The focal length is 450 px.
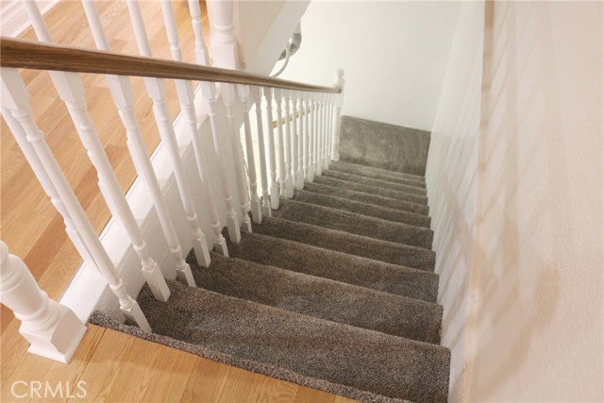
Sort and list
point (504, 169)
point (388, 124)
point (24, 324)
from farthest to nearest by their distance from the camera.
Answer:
1. point (388, 124)
2. point (504, 169)
3. point (24, 324)

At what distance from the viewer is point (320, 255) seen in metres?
2.18

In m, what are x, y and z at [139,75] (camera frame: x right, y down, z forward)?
(-0.41, -0.32, 1.14)

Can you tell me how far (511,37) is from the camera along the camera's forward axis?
181 centimetres

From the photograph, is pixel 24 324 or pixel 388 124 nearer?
pixel 24 324

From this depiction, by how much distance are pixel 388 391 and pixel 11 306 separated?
1073mm

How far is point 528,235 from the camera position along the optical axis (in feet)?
3.77

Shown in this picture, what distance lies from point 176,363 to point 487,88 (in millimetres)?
1720

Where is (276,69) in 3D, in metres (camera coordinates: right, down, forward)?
(-0.30, -1.59, 5.45)

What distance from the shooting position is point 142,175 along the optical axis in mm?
1417

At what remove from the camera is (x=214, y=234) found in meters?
1.97

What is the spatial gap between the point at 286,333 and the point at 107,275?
0.60 metres

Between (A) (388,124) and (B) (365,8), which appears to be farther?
(A) (388,124)

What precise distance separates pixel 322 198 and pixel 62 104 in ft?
6.16

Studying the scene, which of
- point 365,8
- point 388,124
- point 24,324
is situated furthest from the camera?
point 388,124

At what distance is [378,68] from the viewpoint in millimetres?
5184

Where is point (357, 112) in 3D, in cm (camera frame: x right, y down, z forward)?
(69, -112, 568)

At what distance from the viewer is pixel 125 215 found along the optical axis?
127 cm

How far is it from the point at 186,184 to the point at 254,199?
2.69 ft

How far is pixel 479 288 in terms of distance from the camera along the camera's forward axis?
4.91 feet

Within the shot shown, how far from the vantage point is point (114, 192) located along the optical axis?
1204 mm

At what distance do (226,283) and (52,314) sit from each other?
2.69ft

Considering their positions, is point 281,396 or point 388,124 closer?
point 281,396
